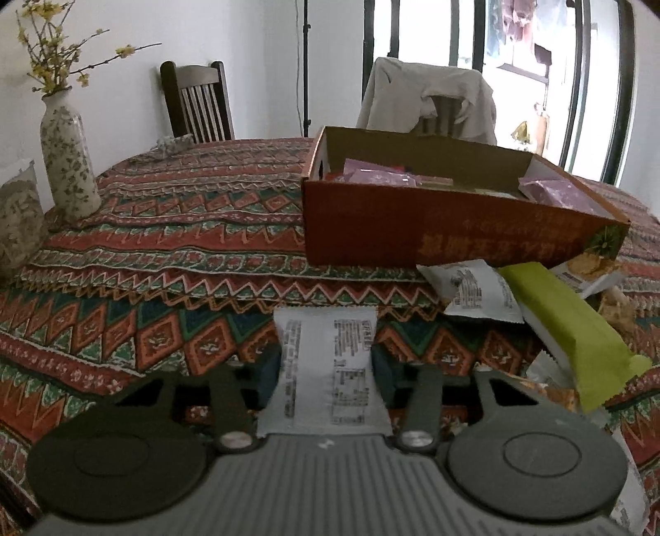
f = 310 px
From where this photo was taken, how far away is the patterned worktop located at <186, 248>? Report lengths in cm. 25.9 cm.
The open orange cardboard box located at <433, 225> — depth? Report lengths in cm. Close to 21.4 cm.
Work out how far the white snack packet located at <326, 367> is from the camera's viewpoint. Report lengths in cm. Depth: 13.1 cm.
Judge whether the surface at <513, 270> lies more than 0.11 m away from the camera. Yep.
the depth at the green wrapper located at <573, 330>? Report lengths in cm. I'd say 12.9 cm.
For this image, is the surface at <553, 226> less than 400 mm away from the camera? Yep.
